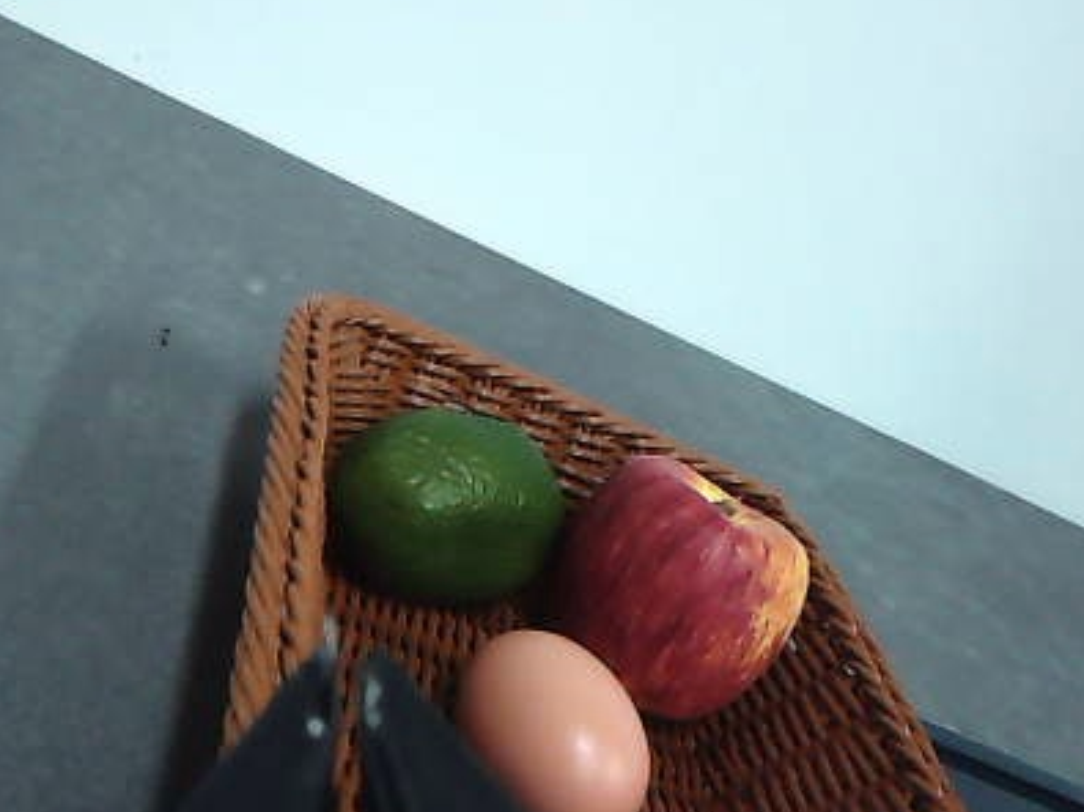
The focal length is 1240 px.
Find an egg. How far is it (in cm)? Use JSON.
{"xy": [550, 733], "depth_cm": 29.9}
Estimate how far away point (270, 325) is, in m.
0.53
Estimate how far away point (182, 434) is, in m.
0.43
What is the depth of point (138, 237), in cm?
54.8
